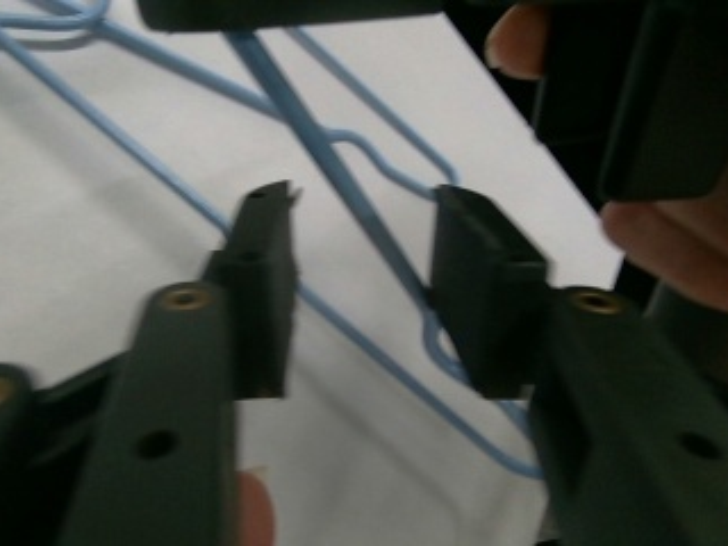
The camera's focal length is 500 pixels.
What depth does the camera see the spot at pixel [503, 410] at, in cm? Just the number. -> 22.1
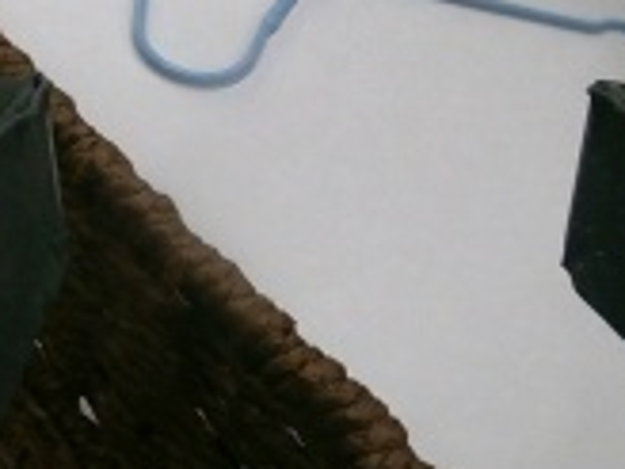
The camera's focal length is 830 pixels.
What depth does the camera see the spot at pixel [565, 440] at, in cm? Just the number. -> 26.9
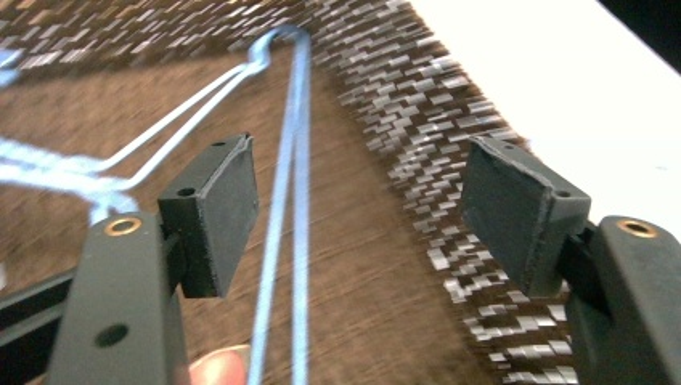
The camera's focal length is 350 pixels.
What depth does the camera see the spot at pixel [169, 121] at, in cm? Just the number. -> 25.4
